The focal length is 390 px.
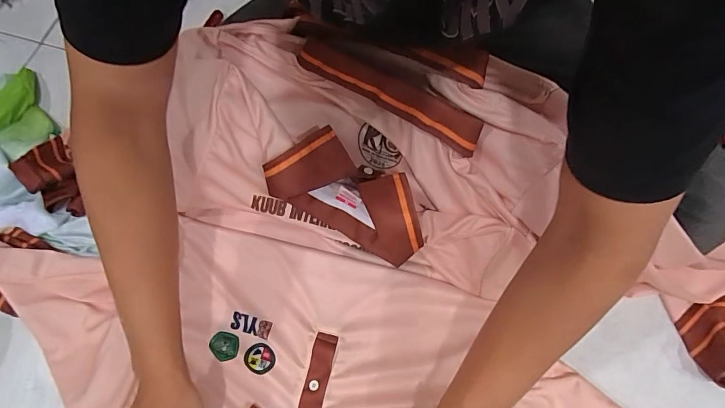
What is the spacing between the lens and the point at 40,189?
0.518 metres

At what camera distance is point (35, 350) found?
0.510m

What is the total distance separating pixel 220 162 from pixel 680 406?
620 mm

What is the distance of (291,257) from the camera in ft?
1.721

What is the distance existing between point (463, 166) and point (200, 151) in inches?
12.24

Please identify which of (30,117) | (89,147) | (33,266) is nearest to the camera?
(89,147)

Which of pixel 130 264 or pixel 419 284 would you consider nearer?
pixel 130 264

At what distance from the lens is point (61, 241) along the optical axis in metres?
0.532

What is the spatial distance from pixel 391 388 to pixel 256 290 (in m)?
0.213

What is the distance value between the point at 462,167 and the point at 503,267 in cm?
12.5

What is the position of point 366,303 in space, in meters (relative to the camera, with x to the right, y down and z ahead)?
(0.006, 0.129, 0.499)

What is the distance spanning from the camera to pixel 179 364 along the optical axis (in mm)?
401

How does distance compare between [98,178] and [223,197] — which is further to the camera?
[223,197]

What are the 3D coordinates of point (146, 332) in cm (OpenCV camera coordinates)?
(-21.2, 12.7, 38.2)

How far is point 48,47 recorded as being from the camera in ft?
2.288

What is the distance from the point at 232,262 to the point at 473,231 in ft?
1.043

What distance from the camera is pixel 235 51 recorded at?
18.89 inches

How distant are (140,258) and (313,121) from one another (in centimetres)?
24.3

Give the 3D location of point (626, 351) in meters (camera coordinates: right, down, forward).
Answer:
(0.329, 0.184, 0.470)

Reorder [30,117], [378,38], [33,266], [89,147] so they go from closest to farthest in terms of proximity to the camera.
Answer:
[89,147] → [378,38] → [33,266] → [30,117]

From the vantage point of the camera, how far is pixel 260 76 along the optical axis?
49.1 cm

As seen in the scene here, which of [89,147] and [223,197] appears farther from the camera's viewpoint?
[223,197]

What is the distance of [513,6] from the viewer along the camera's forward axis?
0.258m
